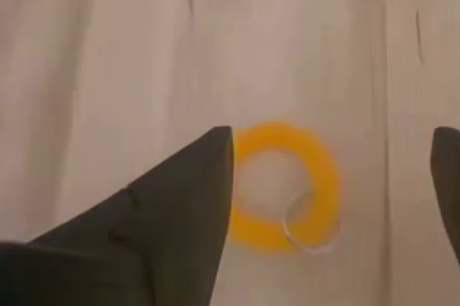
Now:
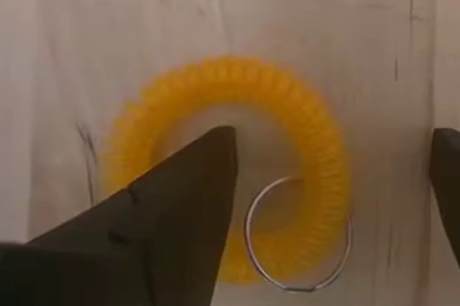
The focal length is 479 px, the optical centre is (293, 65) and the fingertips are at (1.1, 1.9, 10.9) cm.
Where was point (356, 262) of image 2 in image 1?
[345, 236]
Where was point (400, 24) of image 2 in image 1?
[368, 109]
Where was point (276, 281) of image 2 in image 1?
[300, 244]
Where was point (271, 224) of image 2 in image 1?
[295, 218]
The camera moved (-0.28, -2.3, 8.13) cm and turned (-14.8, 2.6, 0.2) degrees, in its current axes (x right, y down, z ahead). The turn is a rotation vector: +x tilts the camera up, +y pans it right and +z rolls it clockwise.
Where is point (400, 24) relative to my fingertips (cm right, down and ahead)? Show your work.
Match in image 1: (368, 109)
Lens distortion: small
Without the rotation = (368, 109) rotated by (14.8, -2.6, -0.2) degrees = (346, -16)
Parallax in x = 346 - 400 = -54 px
Pixels from centre = 346 - 293 = 53 px
Depth = (focal length × move right - pixels from centre × move ahead) / parallax = (479 × (-0.28) - 53 × 8.13) / (-54) = (-134.12 - 430.89) / (-54) = -565.01 / (-54) = 10.5 cm
Right of the camera = (x - centre x) × depth / focal length = (400 - 293) × 10.5 / 479 = 2.3 cm
Down from the camera = (y - centre y) × depth / focal length = (24 - 65) × 10.5 / 479 = -0.9 cm
From the fingertips = (right, down, depth) - fingertips = (2.3, -0.9, 10.5) - (1.1, 1.9, 10.9) = (1.2, -2.8, -0.4) cm
Is that point where the fingertips would close? no
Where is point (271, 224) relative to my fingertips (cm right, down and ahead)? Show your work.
Match in image 1: (295, 218)
Lens distortion: small
Without the rotation = (295, 218) rotated by (14.8, -2.6, -0.2) degrees = (274, 89)
Parallax in y = 89 - 224 = -135 px
Pixels from centre = 89 - 65 = 24 px
Depth = (focal length × move down - pixels from centre × move ahead) / parallax = (479 × (-2.3) - 24 × 8.13) / (-135) = (-1101.7 - 195.12) / (-135) = -1296.82 / (-135) = 9.6 cm
Right of the camera = (x - centre x) × depth / focal length = (271 - 293) × 9.6 / 479 = -0.4 cm
Down from the camera = (y - centre y) × depth / focal length = (224 - 65) × 9.6 / 479 = 3.2 cm
From the fingertips = (right, down, depth) - fingertips = (-0.4, 3.2, 9.6) - (1.1, 1.9, 10.9) = (-1.5, 1.3, -1.3) cm
Is that point where the fingertips would close? yes
